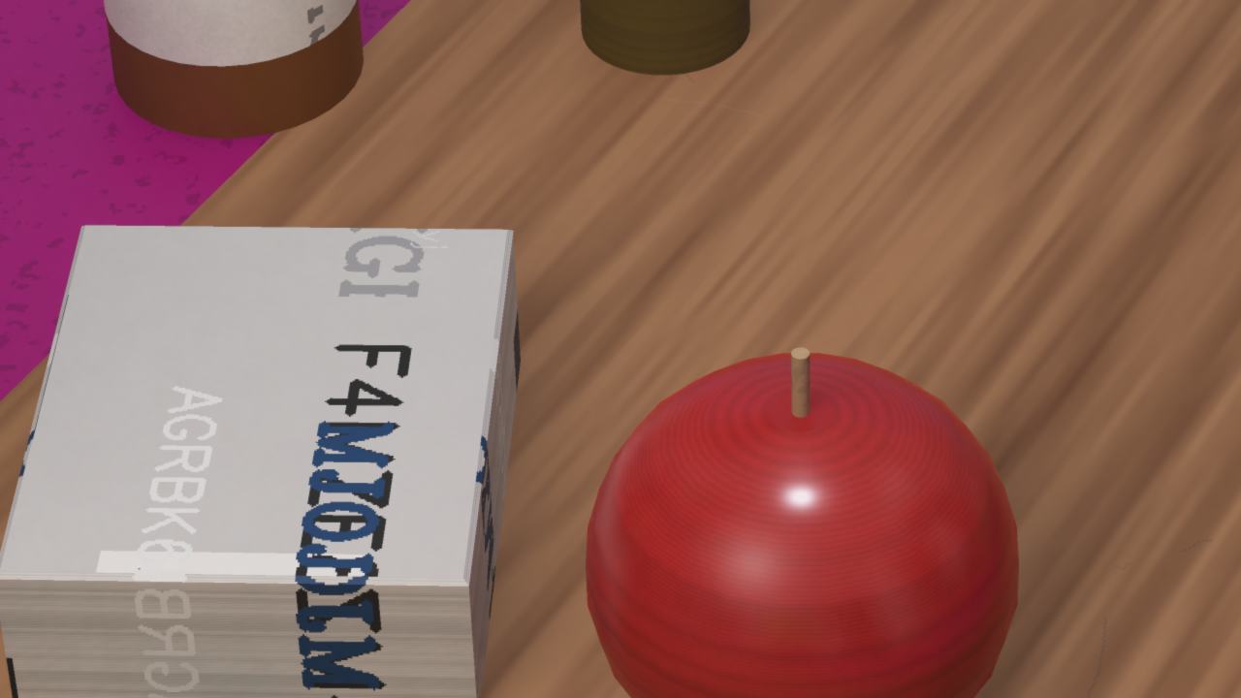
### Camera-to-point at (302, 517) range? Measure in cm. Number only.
63.8

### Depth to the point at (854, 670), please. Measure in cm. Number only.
59.9

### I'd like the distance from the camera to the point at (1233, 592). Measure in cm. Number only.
66.1

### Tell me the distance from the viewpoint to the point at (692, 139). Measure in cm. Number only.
75.4

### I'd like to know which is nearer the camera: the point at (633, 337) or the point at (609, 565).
point at (609, 565)

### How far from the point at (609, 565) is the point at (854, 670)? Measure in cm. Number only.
3.8

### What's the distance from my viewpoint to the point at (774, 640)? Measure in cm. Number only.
59.7

